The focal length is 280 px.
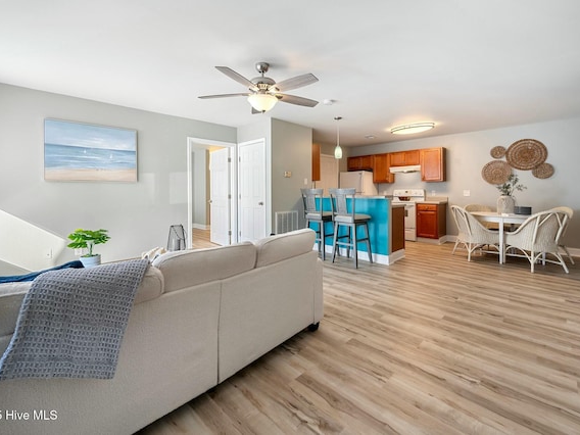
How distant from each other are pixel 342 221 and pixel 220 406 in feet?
10.6

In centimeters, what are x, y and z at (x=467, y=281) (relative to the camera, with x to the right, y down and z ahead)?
(223, 80, 350)

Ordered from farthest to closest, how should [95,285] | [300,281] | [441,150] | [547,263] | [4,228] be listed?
[441,150] → [547,263] → [4,228] → [300,281] → [95,285]

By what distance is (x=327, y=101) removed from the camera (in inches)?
157

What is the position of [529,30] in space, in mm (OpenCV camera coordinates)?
(1955, -1530, 2267)

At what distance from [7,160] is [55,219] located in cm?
83

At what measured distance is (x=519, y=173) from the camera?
18.1 ft

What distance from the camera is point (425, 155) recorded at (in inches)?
255

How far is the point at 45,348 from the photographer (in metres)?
0.92

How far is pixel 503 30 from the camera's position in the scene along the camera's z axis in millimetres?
2266

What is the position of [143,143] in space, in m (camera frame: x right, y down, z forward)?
(-2.33, -1.18, 4.44)

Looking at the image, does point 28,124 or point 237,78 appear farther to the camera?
point 28,124

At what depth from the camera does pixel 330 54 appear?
8.73ft

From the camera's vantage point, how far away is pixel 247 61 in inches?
111

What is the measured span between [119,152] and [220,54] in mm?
2502

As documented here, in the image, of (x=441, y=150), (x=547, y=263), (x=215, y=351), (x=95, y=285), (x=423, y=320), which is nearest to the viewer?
(x=95, y=285)

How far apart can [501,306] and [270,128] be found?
4071 mm

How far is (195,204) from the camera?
8.72 m

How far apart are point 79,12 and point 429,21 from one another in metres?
2.65

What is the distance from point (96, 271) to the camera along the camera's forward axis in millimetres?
1094

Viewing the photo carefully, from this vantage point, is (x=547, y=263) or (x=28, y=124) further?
(x=547, y=263)

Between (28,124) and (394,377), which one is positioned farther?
(28,124)

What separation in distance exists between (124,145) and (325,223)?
3.53 metres
